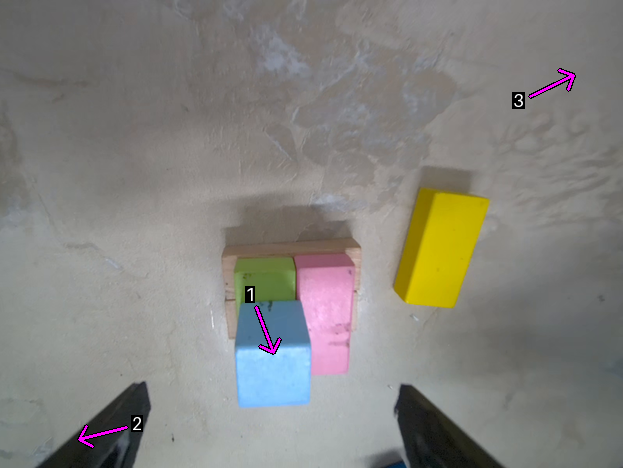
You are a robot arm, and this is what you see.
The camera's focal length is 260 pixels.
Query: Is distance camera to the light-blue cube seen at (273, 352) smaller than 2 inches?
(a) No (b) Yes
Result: (a)
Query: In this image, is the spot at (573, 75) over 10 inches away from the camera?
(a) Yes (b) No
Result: (b)
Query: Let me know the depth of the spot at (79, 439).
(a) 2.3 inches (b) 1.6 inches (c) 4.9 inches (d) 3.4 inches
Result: (a)
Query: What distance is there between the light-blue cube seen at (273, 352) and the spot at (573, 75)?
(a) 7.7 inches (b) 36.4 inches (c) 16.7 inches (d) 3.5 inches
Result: (a)
